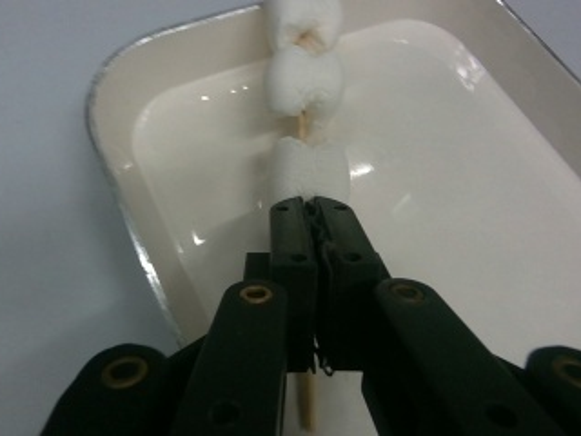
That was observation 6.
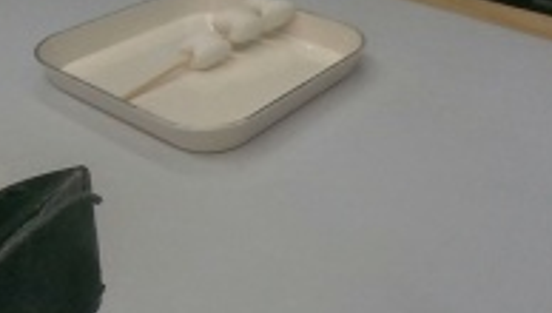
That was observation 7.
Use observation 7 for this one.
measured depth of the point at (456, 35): 41.7 cm.
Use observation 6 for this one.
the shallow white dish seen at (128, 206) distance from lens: 9.5 cm.
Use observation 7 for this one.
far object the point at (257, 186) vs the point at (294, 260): The point at (257, 186).
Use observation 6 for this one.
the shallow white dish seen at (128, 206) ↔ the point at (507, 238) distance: 11.4 cm.
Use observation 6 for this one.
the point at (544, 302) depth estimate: 12.1 cm.
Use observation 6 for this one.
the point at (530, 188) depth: 13.7 cm.
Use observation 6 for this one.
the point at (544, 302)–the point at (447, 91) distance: 8.0 cm.
